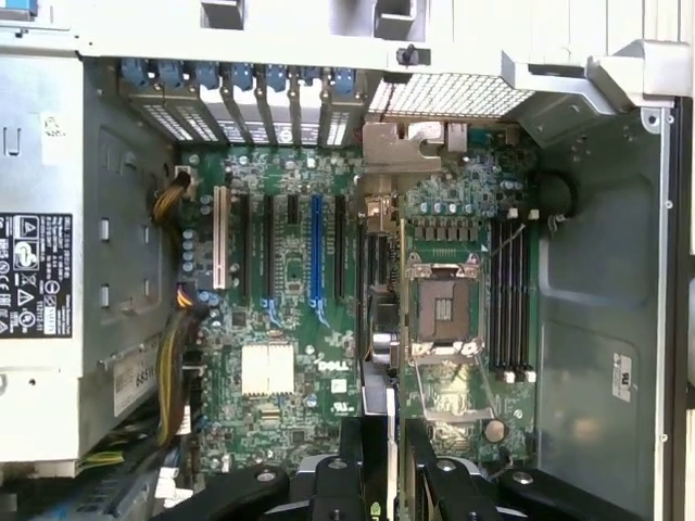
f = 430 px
Which is the more faraway one, the point at column 487, row 413 or the point at column 97, row 114?
A: the point at column 97, row 114 B: the point at column 487, row 413
-> B
Could you estimate how much farther the point at column 475, row 392 is from the camera than the point at column 19, row 38?
A: 54.2cm B: 25.9cm C: 17.9cm D: 37.5cm
-> C
Let me know the depth of the point at column 575, row 381.
A: 21.6cm B: 33.8cm C: 13.7cm
-> B
I need to know: is the point at column 217, row 201 over 60cm from the camera?
A: Yes B: No
-> B
the depth at the point at column 607, row 37?
A: 82.5cm B: 158.8cm C: 42.9cm D: 305.5cm
-> C
Say how far the point at column 575, row 381 is from the point at column 97, row 114.
A: 18.4cm B: 8.9cm C: 78.4cm D: 37.9cm
-> D
What is the true 3D distance from the point at column 607, row 37 to the point at column 19, row 38?
A: 49.5cm B: 23.8cm
-> A
